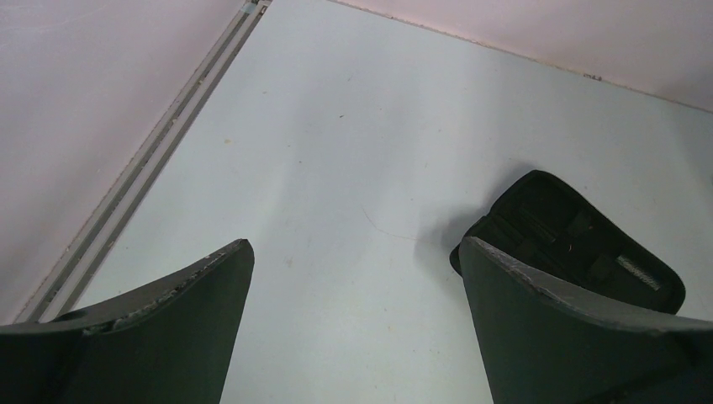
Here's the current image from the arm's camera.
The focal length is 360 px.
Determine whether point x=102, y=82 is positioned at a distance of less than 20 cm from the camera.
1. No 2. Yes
1.
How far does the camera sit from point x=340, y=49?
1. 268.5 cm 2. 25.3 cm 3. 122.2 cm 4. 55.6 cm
4.
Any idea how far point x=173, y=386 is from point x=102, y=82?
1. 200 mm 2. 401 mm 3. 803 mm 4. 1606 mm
2.
